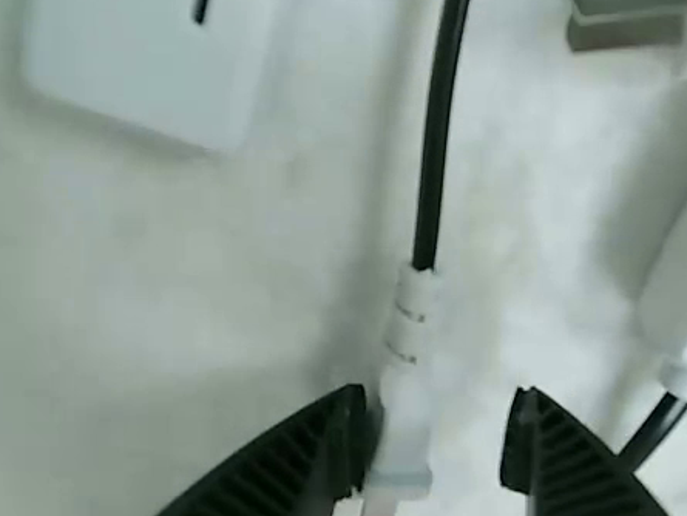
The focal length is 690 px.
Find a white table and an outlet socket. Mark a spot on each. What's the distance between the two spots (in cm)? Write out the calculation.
White table: at (133, 337), depth ≈ 13.0 cm
Outlet socket: at (156, 36), depth ≈ 9.6 cm
Gap across the image ≈ 4.5 cm
Depth gap = 13.0 - 9.6 = 3.4 cm
Straight-line distance = sqrt(gap across the image^2 + depth gap^2) = sqrt(4.5^2 + 3.4^2) = 5.6 cm
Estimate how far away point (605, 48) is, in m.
0.096
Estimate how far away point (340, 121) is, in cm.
11.1
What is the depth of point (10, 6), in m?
0.104
